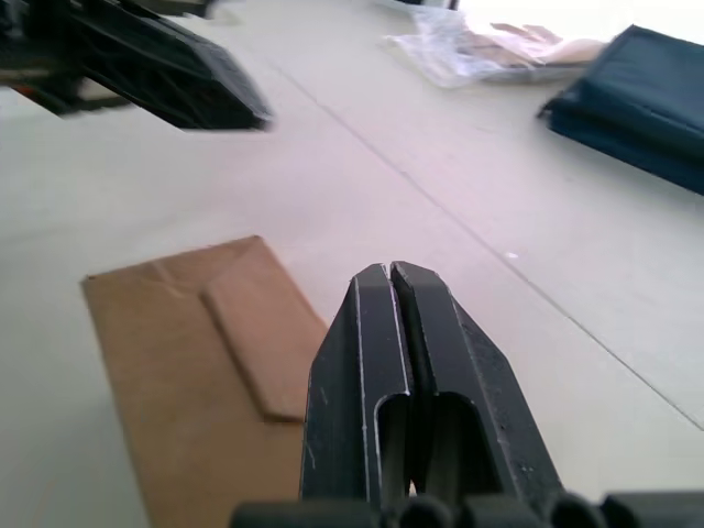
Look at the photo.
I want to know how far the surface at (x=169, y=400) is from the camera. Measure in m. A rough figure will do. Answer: Its depth is about 0.12 metres.
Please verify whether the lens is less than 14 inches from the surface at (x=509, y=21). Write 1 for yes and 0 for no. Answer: 0
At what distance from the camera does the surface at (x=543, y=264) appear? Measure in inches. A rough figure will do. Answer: It's roughly 11 inches from the lens.
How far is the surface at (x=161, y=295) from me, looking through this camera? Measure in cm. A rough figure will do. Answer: It's roughly 14 centimetres from the lens.
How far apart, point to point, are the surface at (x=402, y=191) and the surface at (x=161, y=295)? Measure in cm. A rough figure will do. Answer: That's roughly 21 centimetres.
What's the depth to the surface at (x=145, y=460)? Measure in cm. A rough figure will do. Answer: Around 11 centimetres.
